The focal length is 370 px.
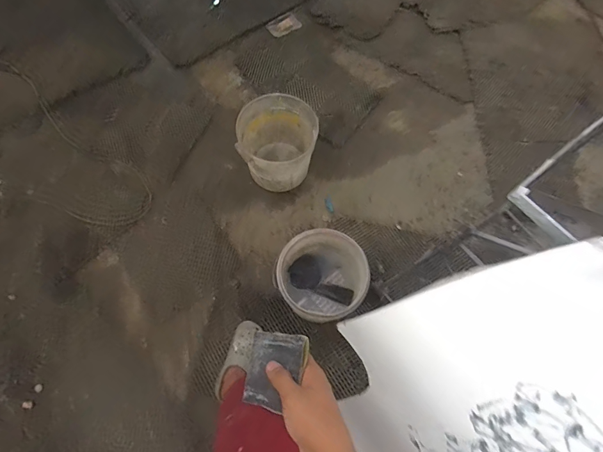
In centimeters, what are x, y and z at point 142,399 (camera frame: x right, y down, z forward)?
(-56.9, 62.2, 131.5)

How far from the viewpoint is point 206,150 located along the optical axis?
1650 millimetres

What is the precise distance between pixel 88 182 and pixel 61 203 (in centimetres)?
13.6

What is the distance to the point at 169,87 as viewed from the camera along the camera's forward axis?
5.766ft

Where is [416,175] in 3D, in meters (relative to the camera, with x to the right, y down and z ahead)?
(0.528, -0.234, 1.690)

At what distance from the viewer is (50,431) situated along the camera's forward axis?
4.141 feet

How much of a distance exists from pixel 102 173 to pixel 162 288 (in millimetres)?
593

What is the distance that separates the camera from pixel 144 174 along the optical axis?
1633mm

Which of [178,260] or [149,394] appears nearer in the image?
[149,394]

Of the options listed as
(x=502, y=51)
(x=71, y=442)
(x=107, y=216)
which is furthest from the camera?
(x=502, y=51)

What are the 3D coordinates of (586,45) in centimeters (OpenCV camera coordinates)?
(144.5, -91.5, 186.8)

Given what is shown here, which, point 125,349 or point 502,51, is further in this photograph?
point 502,51

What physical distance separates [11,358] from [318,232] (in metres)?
1.19

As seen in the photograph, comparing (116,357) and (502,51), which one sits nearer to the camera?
(116,357)

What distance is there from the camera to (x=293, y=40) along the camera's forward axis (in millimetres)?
1876

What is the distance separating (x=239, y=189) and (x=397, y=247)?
28.22 inches

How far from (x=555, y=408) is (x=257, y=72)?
177.0cm

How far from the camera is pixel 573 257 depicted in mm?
505

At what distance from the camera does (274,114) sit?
152.2 centimetres

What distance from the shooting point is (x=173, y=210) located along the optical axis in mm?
1568

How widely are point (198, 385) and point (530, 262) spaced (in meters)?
1.20

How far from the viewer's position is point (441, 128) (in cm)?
176.9

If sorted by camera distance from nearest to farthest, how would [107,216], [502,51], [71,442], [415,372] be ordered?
[415,372]
[71,442]
[107,216]
[502,51]
